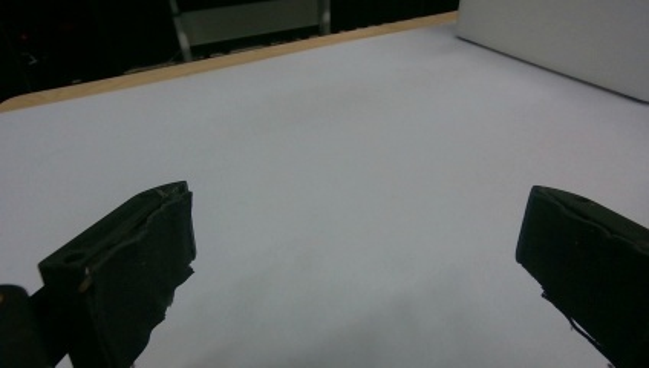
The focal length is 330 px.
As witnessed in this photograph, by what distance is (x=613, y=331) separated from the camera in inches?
2.64

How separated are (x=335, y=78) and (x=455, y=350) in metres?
0.300

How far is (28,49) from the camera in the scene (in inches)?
56.50

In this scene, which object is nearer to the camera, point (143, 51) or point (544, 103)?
point (544, 103)

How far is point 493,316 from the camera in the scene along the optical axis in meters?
0.165

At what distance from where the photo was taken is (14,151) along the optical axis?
272 millimetres

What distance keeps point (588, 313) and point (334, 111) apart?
271 mm

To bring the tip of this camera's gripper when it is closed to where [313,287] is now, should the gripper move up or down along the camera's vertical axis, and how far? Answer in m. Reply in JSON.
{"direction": "down", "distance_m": 0.048}

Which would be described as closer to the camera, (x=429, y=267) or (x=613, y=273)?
(x=613, y=273)

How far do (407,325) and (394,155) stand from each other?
0.139m

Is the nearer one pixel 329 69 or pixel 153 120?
pixel 153 120

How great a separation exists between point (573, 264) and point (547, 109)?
30.7 centimetres

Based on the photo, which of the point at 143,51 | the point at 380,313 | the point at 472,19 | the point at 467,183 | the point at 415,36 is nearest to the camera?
the point at 380,313

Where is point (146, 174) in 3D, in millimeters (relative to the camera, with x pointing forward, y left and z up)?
(251, 135, 8)

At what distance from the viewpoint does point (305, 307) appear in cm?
17.0

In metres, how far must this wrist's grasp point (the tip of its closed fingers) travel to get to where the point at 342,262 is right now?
0.085

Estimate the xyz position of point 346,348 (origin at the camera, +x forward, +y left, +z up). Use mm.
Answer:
(155, -10, -77)

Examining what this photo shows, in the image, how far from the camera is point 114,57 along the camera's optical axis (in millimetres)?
1478

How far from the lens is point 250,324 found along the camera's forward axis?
0.164 metres

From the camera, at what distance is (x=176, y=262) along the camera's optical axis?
80mm

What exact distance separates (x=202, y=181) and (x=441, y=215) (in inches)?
6.66

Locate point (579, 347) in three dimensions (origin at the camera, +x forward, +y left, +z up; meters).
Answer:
(0.154, -0.119, -0.076)

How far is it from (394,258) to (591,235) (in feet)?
0.420

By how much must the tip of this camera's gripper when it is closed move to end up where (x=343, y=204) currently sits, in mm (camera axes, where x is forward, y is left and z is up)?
(111, -3, -6)

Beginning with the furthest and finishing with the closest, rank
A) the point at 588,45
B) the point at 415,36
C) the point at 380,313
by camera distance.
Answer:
the point at 415,36 > the point at 588,45 > the point at 380,313

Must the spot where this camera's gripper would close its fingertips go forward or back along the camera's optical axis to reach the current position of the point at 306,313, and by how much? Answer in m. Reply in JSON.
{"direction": "forward", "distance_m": 0.054}

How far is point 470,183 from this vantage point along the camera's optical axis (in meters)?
0.241
